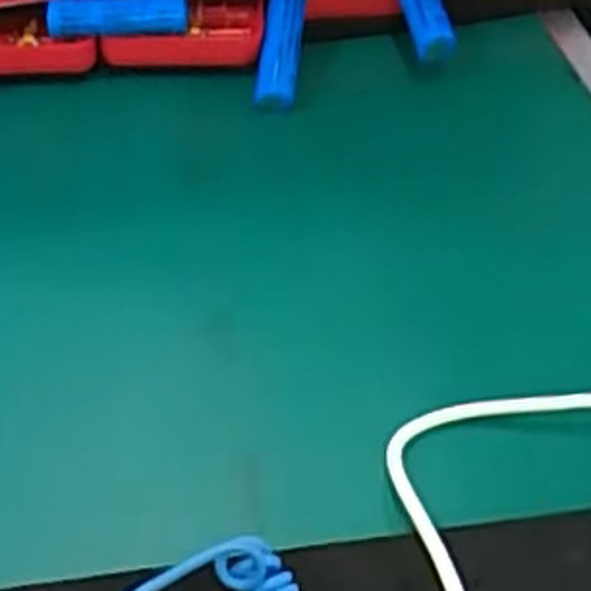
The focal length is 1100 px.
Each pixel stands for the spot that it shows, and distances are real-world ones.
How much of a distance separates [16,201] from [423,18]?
6.58 inches

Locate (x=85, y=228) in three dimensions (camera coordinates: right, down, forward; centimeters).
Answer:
(-7.8, -2.5, 40.5)

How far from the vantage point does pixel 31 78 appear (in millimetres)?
403

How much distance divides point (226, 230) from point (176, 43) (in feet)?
0.234

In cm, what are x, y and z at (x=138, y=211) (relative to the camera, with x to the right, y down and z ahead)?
(-5.9, -3.1, 40.3)

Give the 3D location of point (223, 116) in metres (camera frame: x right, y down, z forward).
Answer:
(-0.027, -0.067, 0.406)

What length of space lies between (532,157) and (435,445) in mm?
127

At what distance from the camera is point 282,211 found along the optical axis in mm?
396

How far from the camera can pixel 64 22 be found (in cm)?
38.6

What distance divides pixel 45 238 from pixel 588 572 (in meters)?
0.228

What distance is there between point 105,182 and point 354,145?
0.094 meters

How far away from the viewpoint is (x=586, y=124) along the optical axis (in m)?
0.391

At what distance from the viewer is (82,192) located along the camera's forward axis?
40.6 centimetres

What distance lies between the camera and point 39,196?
40.6cm

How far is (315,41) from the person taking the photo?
435 millimetres

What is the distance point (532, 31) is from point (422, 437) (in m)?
0.207

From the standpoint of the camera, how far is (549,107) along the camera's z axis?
398 millimetres

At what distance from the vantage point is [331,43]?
436 millimetres
